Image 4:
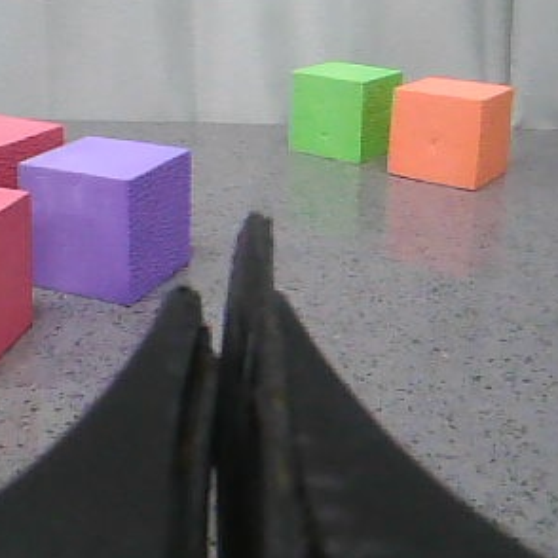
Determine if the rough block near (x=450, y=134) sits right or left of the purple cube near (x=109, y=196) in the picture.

Right

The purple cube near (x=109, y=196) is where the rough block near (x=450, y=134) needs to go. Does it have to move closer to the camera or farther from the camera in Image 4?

Closer

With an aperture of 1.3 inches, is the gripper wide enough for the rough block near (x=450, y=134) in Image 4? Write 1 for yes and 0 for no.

0

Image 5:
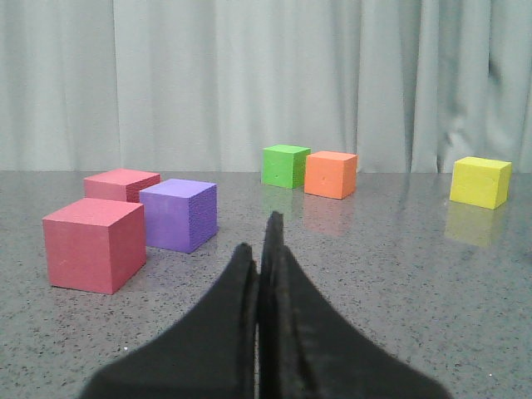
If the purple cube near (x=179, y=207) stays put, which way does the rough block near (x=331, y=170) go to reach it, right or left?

Left

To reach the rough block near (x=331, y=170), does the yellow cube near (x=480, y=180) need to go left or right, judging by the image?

Left

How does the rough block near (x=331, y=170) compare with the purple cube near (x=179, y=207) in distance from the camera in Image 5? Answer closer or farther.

Farther

